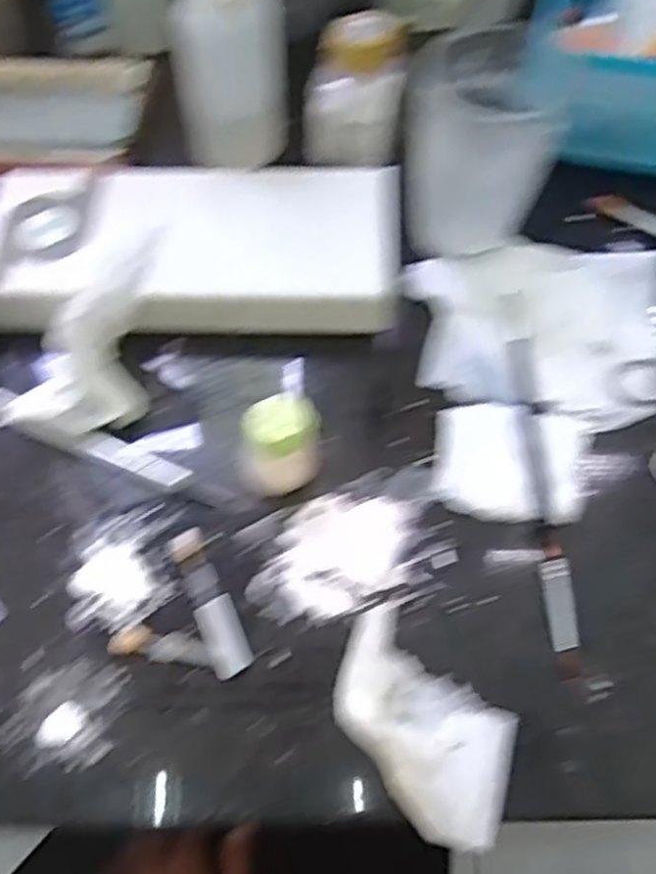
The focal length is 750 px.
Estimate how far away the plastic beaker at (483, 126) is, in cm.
37.2
